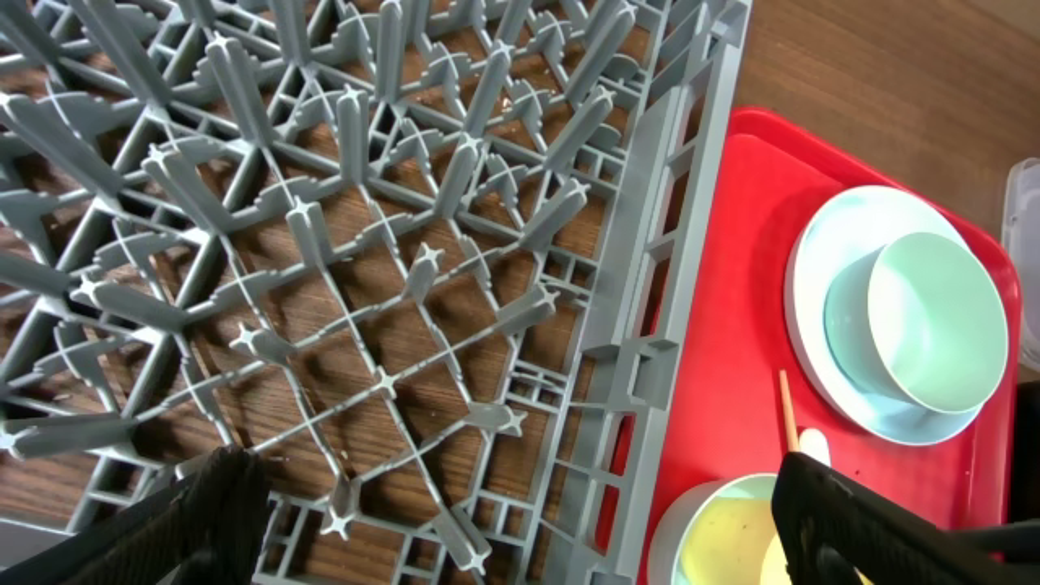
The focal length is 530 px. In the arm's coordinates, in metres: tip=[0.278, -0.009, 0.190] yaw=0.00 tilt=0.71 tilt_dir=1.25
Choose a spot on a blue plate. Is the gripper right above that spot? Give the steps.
Blue plate: at (821, 351)
Where the gripper would land: (419, 432)
Error right in the image: about 0.270 m
Error up in the image: about 0.053 m
Image right, in the arm's axes = (cos(yaw), sin(yaw)) = (cos(0.00), sin(0.00)) = (1.000, 0.000)
Image up, in the arm's axes = (-sin(yaw), cos(yaw)) = (0.000, 1.000)
Move = error right * image right + error up * image up = 0.270 * (1.000, 0.000) + 0.053 * (0.000, 1.000) = (0.270, 0.053) m
Goal = tip + move = (0.278, -0.009) + (0.270, 0.053) = (0.548, 0.044) m
Distance to move = sqrt(0.270^2 + 0.053^2) = 0.275 m
Lined up (within 0.02 m)? 0.275 >= 0.02, so no
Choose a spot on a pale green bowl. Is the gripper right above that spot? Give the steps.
Pale green bowl: at (933, 317)
Where the gripper would land: (419, 432)
Error right in the image: about 0.371 m
Error up in the image: about 0.082 m
Image right, in the arm's axes = (cos(yaw), sin(yaw)) = (cos(0.00), sin(0.00)) = (1.000, 0.000)
Image up, in the arm's axes = (-sin(yaw), cos(yaw)) = (0.000, 1.000)
Move = error right * image right + error up * image up = 0.371 * (1.000, 0.000) + 0.082 * (0.000, 1.000) = (0.371, 0.082) m
Goal = tip + move = (0.278, -0.009) + (0.371, 0.082) = (0.649, 0.073) m
Distance to move = sqrt(0.371^2 + 0.082^2) = 0.380 m
Lined up (within 0.02 m)? 0.380 >= 0.02, so no
